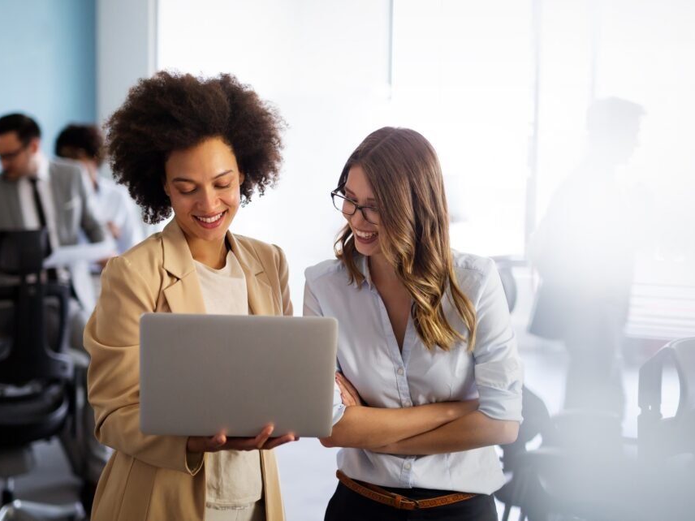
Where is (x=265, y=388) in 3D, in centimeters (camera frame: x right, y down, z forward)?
(-14, 22, 138)

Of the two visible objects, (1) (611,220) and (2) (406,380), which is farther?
(1) (611,220)

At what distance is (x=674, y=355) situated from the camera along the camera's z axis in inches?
98.6

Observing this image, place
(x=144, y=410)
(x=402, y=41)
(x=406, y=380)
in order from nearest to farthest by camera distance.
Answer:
(x=144, y=410) < (x=406, y=380) < (x=402, y=41)

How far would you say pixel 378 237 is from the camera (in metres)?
1.60

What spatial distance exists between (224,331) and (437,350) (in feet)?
1.56

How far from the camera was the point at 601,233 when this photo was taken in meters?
2.54

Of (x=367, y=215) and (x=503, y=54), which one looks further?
(x=503, y=54)

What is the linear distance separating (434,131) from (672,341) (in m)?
1.06

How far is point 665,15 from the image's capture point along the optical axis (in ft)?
8.01

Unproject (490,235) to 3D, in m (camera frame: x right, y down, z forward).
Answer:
(0.49, -0.08, 2.73)

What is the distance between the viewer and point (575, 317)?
2.62m

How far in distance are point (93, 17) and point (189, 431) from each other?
3.97m

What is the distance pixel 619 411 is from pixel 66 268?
8.42 feet

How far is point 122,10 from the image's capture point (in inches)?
160

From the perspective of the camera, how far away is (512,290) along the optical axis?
2674 millimetres

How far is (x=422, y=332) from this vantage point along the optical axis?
1601 mm

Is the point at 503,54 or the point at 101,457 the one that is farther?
the point at 101,457

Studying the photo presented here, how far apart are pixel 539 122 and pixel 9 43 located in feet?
10.3

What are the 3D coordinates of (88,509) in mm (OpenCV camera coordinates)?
(-1177, 1130, 3701)

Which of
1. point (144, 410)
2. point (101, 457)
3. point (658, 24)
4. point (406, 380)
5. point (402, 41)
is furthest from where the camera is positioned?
point (101, 457)

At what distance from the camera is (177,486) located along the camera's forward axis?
60.3 inches

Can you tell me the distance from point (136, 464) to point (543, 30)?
1896 millimetres
